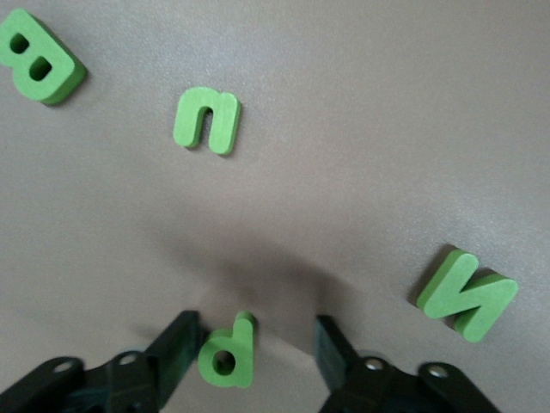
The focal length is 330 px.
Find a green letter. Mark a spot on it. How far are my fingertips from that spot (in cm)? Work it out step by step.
Where the fingertips would meet: at (256, 336), depth ≈ 16.4 cm
Green letter: at (199, 99), depth ≈ 13.1 cm
Ahead = object depth − fingertip depth = 13.1 − 16.4 = -3.3 cm
Right of the fingertips ≈ -2.0 cm
Down from the fingertips ≈ -10.6 cm
Distance = √(ahead² + right² + down²) = √((-3.3)² + (-2.0)² + (-10.6)²) = 11.3 cm
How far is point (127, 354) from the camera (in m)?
0.12
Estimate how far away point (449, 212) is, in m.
0.14
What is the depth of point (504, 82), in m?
0.13
